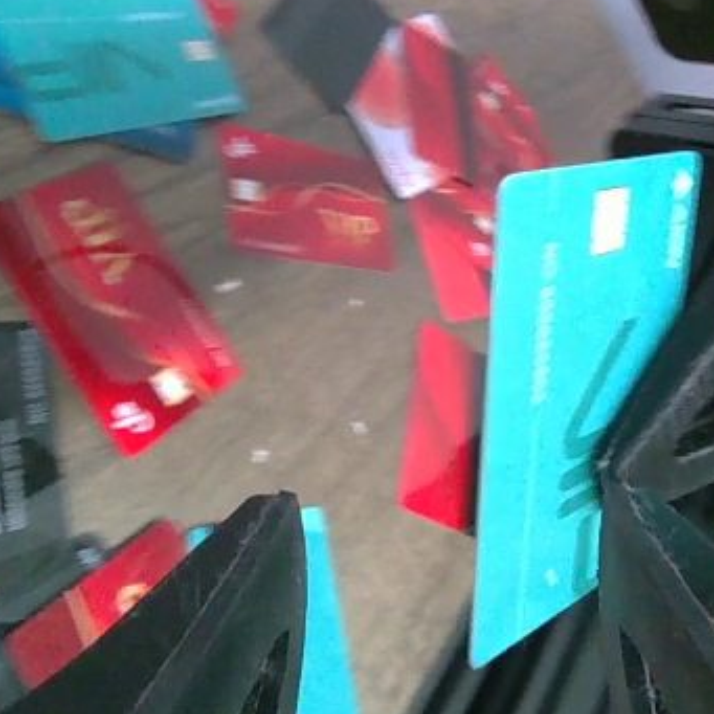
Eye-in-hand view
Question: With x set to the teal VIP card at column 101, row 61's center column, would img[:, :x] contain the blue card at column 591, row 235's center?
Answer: no

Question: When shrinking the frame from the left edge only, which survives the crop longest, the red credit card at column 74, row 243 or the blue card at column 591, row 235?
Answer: the blue card

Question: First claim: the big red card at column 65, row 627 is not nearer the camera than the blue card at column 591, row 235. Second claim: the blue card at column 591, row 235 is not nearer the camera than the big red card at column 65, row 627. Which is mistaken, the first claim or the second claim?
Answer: the second claim

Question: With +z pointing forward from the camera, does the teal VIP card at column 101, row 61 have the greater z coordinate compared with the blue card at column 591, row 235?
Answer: yes

